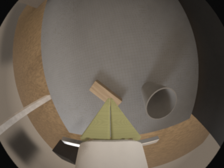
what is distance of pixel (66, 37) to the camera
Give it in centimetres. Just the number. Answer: 24.8
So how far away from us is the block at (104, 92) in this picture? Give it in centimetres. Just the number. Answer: 26.3
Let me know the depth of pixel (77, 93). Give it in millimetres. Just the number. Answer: 305
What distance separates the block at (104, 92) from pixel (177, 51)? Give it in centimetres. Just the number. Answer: 32.3
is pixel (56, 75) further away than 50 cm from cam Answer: No
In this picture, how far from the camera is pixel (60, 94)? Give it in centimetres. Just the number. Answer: 32.3
